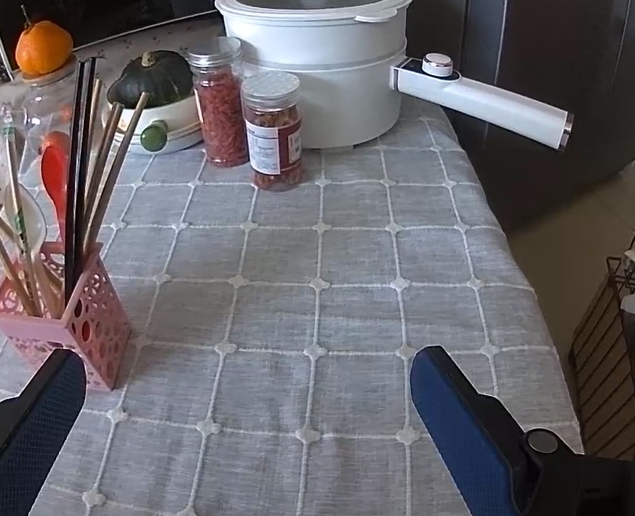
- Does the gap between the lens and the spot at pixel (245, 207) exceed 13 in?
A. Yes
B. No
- A
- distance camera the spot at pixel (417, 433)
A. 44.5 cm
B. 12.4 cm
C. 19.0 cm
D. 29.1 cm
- D
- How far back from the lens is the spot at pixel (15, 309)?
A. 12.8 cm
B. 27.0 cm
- B
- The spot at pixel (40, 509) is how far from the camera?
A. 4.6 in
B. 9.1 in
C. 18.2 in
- B
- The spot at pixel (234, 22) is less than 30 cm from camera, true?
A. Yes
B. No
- B
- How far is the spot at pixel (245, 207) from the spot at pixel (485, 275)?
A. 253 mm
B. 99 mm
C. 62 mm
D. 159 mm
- A
